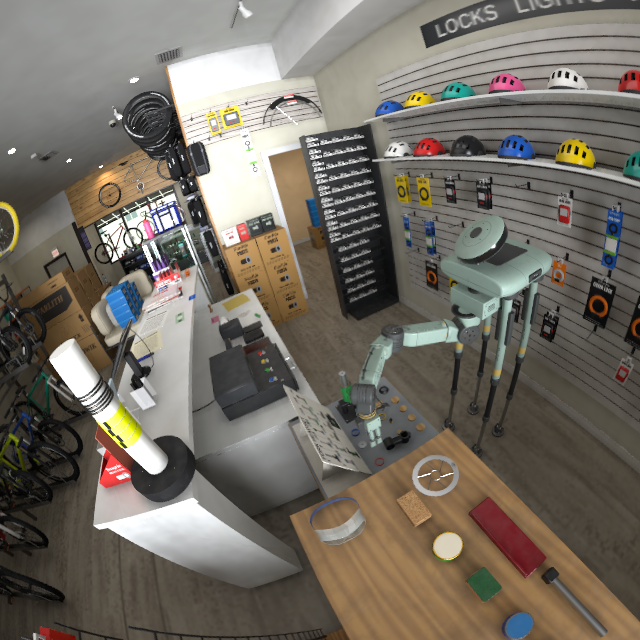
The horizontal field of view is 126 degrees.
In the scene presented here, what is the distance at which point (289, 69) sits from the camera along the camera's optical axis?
240.1 centimetres

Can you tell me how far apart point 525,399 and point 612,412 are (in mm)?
752

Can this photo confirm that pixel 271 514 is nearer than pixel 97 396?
No

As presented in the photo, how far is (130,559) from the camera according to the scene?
4.336ft

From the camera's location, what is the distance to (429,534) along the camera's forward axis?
25.94 inches

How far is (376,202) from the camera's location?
2.927 metres

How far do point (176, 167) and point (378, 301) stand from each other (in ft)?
10.222

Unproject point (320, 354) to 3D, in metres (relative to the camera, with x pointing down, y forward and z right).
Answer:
(0.355, 2.984, 0.005)

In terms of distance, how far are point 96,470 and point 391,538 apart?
119.18 inches

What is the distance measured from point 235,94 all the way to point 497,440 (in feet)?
13.903

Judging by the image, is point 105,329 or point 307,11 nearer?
point 307,11

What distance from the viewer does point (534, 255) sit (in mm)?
1030

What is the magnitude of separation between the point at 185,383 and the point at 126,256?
750.3 centimetres

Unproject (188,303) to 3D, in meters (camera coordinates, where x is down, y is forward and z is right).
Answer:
(-0.111, 1.820, -0.882)

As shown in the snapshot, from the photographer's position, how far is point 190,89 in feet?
7.756

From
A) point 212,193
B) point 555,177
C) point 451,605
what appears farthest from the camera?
point 212,193

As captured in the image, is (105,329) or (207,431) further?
(105,329)

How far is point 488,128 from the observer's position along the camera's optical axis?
1.366 m

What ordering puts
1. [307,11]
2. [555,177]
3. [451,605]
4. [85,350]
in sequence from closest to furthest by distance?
1. [451,605]
2. [555,177]
3. [307,11]
4. [85,350]

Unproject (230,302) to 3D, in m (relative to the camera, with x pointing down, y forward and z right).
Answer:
(-0.168, 2.703, -0.858)

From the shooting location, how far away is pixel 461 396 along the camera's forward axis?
6.836 feet

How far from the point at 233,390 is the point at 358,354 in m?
1.692

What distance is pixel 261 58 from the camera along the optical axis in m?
2.468
